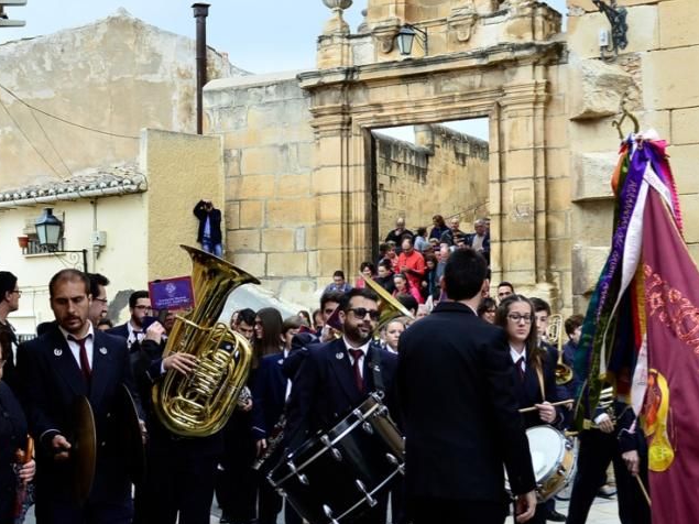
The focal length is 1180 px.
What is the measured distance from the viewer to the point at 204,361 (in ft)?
22.3

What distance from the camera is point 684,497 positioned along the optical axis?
456 centimetres

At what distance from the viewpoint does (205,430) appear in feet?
22.8

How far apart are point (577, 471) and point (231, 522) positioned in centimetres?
268

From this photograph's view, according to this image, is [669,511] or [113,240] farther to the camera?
[113,240]

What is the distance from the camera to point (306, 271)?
66.7ft

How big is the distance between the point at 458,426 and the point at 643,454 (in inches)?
79.8

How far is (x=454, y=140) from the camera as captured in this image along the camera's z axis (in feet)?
87.0

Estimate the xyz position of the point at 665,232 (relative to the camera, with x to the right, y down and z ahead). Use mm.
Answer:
(1334, -123, 4994)

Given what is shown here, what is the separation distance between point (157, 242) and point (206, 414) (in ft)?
45.1

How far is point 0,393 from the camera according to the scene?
5.04 meters

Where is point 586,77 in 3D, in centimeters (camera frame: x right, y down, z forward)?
(215, -168, 1076)

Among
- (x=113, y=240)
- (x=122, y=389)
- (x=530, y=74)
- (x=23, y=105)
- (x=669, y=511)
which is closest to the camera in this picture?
(x=669, y=511)

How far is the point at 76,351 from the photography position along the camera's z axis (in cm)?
563

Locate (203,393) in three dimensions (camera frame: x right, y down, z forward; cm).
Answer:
(-86, 77, 693)

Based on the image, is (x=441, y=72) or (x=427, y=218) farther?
(x=427, y=218)

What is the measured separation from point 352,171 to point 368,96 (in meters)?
1.26

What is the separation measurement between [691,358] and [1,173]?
23336mm

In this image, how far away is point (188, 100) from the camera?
89.8 feet

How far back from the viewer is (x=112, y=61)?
26881mm

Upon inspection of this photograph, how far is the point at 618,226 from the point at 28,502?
301cm

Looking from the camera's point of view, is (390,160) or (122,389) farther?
(390,160)

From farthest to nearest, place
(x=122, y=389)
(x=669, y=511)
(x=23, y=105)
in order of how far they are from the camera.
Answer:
(x=23, y=105), (x=122, y=389), (x=669, y=511)
